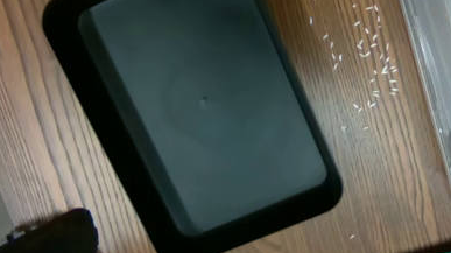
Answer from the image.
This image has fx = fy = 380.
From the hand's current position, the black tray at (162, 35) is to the left.
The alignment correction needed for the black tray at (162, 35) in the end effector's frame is 4.4 inches to the left and 1.4 inches down.
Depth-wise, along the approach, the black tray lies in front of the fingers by 11.0 inches.
